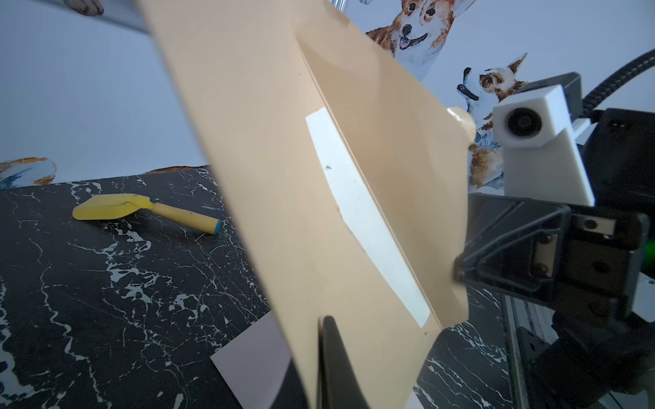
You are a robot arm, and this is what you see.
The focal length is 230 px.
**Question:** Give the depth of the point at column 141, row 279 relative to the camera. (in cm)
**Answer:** About 28.5cm

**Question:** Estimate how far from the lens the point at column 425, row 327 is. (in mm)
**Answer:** About 164mm

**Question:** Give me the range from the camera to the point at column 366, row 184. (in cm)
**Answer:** About 14.7cm

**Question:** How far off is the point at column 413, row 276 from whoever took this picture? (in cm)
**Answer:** About 16.0cm

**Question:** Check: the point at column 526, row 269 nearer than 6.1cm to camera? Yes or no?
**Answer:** No

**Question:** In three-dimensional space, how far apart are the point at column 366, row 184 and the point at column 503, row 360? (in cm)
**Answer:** About 41.8cm

